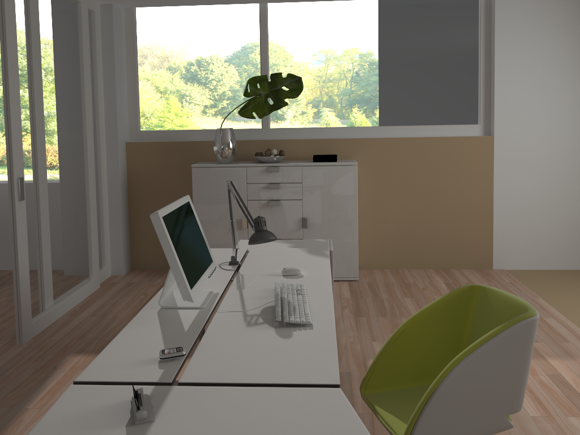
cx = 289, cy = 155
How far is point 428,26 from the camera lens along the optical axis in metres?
4.86

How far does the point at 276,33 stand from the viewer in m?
4.95

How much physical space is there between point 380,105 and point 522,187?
1.57 metres

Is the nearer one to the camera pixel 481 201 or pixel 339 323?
pixel 339 323

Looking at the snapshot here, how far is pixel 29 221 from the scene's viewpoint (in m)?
3.49

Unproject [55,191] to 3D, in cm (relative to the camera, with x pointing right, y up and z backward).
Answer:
(-181, -27, -384)

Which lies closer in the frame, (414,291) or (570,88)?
(414,291)

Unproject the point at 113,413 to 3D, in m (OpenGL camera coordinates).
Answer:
(-0.47, -0.69, -1.33)

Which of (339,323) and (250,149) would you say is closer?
(339,323)

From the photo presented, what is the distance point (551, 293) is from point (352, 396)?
7.91 feet

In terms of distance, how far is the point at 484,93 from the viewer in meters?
4.85

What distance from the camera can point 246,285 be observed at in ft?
7.77

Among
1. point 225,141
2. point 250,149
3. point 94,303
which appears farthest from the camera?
point 250,149

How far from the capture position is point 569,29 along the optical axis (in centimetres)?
468

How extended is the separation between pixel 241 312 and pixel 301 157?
2.96 metres

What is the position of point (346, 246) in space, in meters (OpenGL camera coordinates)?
(0.52, -0.83, -4.56)

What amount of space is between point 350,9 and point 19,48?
2.95 metres

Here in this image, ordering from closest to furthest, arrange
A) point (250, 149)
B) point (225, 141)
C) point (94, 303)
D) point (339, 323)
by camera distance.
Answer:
point (339, 323)
point (94, 303)
point (225, 141)
point (250, 149)

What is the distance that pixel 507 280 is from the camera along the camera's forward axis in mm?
4521

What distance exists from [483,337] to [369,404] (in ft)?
1.61

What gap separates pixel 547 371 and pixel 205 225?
2.92 m

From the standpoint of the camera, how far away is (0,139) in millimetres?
11033

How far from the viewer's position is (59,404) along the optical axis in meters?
1.37
